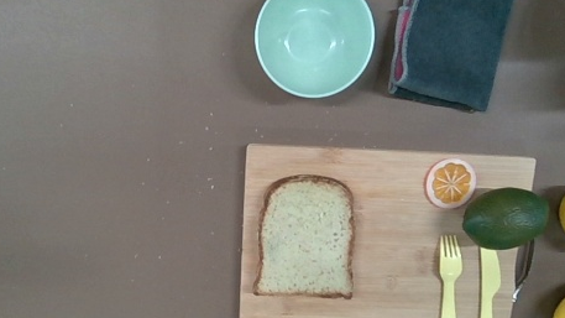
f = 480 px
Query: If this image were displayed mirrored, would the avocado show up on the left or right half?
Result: left
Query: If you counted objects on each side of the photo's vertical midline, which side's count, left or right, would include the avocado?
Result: right
